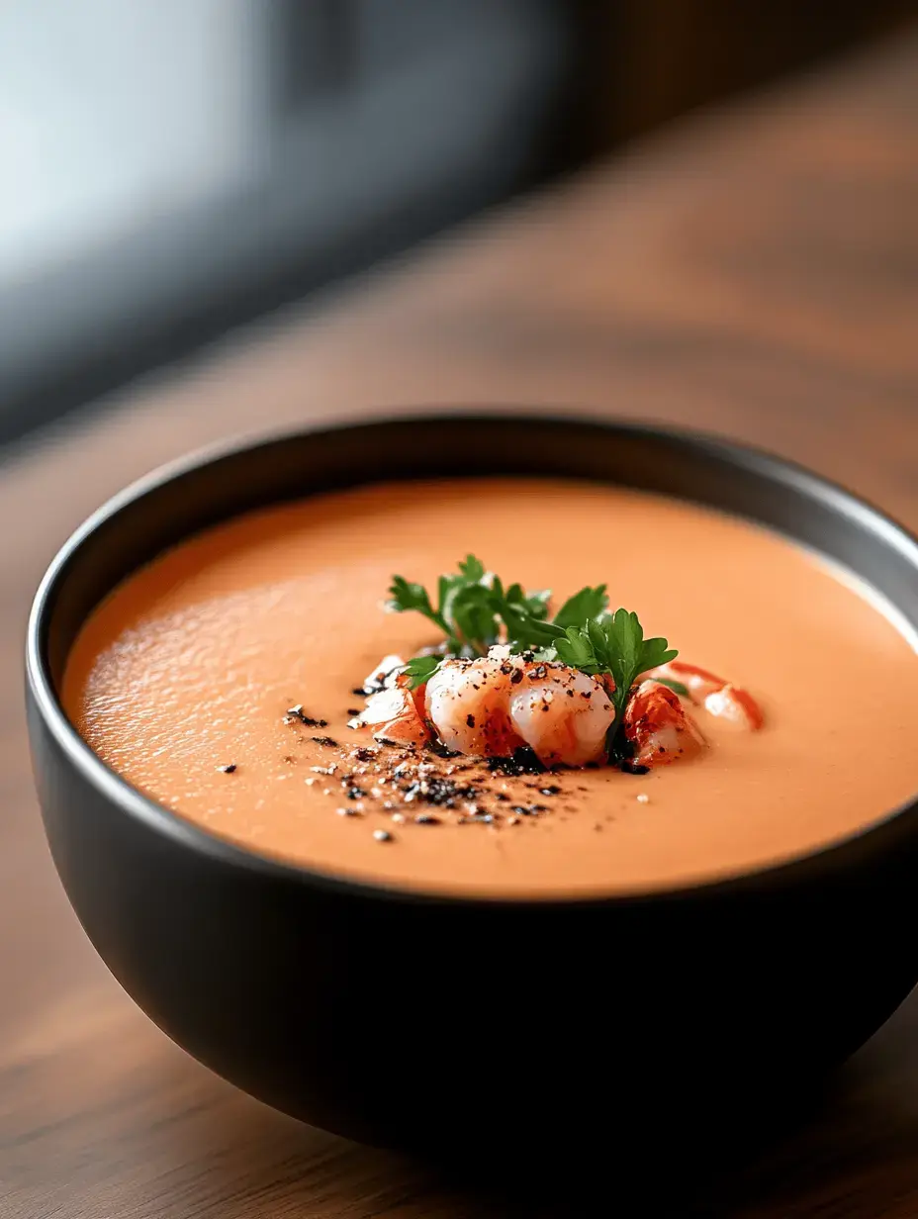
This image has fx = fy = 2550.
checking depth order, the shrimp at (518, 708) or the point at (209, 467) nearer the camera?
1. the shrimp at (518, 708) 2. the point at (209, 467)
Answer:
1
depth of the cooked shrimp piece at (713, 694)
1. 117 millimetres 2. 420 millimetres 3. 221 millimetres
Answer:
2
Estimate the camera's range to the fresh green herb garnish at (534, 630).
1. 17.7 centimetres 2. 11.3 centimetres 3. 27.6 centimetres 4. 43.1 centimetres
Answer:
4
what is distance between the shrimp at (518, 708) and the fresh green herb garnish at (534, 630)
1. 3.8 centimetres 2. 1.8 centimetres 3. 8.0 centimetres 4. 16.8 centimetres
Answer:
1
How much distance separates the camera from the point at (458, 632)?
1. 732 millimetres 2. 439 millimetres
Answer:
2
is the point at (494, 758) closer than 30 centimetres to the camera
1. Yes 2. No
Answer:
2
